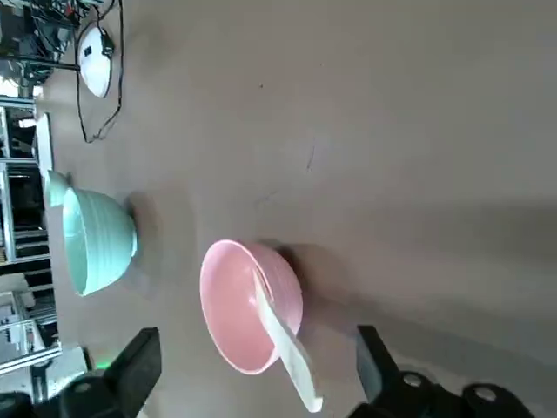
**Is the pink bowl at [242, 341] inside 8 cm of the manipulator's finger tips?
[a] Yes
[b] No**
[b]

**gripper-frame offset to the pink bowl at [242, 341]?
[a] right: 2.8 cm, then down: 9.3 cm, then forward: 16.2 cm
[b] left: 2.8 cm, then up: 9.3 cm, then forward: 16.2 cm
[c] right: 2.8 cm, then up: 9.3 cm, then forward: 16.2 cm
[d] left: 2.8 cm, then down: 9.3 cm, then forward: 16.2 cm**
[d]

